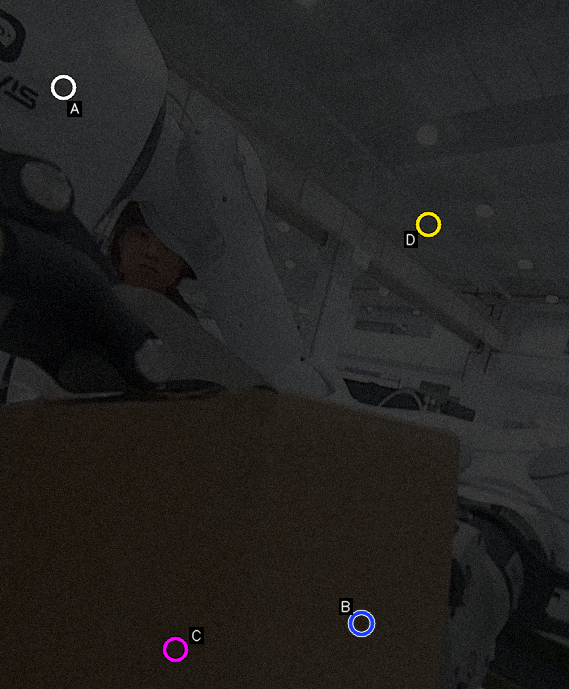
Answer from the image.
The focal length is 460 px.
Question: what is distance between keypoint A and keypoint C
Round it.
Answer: 16 in

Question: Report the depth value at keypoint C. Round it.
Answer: 2 in

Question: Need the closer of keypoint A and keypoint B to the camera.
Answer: keypoint B

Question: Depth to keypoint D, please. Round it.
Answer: 248 in

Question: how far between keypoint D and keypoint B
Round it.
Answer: 264 in

